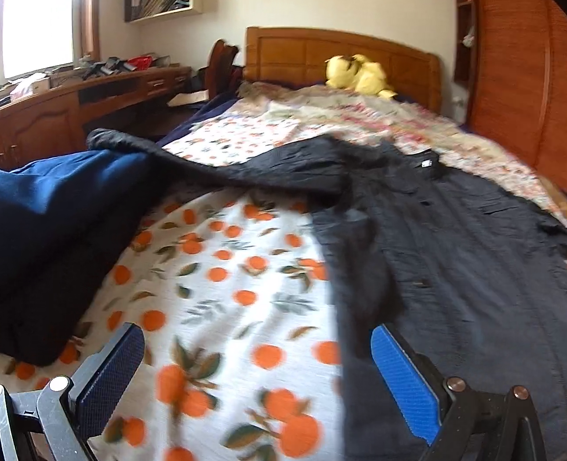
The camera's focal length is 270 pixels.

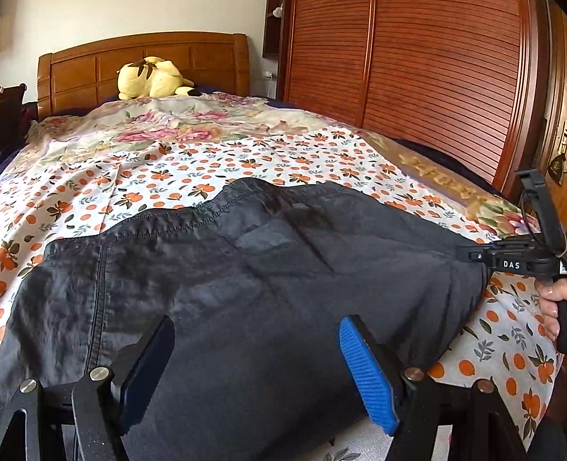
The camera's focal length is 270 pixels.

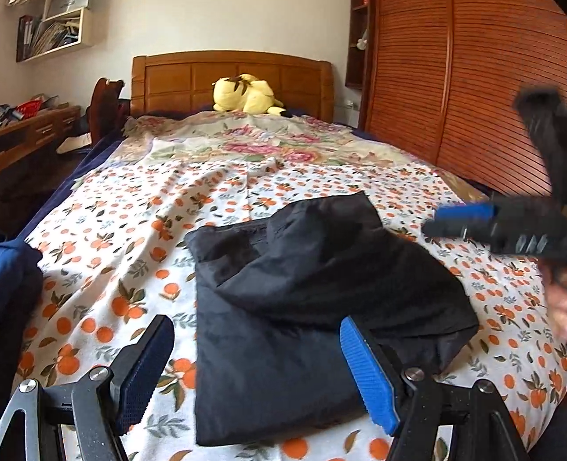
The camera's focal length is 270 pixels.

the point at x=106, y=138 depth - 99 cm
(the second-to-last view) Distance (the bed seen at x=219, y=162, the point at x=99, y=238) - 36 cm
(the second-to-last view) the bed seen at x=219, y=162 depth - 59 cm
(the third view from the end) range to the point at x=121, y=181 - 26 cm
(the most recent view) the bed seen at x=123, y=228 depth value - 43 cm
